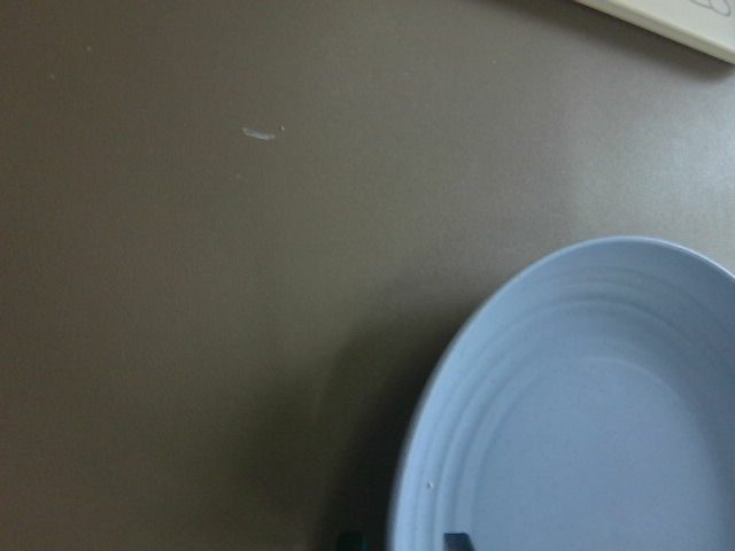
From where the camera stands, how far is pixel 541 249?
227 millimetres

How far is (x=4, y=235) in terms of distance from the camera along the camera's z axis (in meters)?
0.150

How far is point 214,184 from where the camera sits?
176 mm

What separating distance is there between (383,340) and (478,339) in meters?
0.033

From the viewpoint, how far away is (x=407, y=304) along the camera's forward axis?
0.197 m

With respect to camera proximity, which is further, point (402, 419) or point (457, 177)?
point (457, 177)

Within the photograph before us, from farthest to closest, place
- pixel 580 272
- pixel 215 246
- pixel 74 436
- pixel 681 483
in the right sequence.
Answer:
1. pixel 681 483
2. pixel 580 272
3. pixel 215 246
4. pixel 74 436

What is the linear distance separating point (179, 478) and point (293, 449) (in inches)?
1.37

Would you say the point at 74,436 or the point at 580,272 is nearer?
the point at 74,436

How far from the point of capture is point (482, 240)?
216mm

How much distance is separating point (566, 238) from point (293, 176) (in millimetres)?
123

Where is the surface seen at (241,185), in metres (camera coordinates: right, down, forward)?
(-0.042, -0.031, 0.179)

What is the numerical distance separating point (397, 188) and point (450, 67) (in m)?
0.061

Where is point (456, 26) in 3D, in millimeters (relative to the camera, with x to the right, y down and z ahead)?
(38, -107, 227)

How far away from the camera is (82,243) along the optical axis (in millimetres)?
157

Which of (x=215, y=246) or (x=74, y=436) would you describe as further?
(x=215, y=246)

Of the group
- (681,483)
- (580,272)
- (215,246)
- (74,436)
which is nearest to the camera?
(74,436)

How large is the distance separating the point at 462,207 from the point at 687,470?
0.495ft

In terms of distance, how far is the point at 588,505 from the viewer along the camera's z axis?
0.205 meters

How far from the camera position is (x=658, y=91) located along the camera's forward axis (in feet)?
0.892

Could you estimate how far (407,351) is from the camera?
7.62 inches

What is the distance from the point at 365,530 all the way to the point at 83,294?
0.116m

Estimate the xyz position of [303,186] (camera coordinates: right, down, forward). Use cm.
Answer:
(-2.3, -3.3, 18.9)
